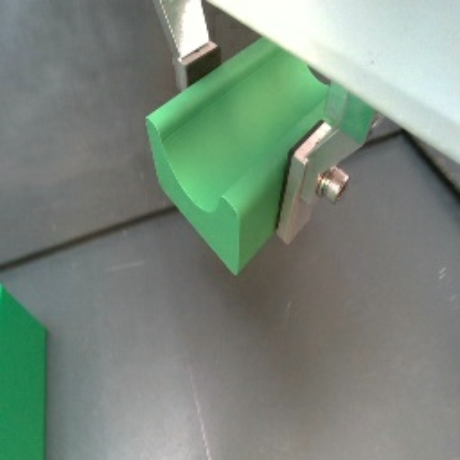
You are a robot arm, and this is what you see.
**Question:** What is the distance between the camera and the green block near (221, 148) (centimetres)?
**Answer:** 14.3

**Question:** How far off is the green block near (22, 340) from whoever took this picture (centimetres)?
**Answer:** 16.3

